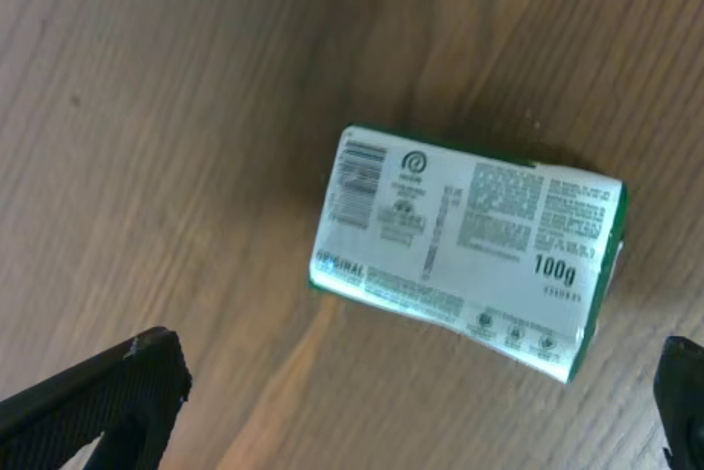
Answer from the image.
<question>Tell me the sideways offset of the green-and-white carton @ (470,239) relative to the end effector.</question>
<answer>1.6 centimetres to the right</answer>
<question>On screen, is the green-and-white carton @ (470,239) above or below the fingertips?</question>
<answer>above</answer>
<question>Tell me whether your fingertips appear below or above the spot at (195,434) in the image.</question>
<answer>above</answer>
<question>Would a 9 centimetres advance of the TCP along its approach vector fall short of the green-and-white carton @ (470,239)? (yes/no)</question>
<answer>no</answer>
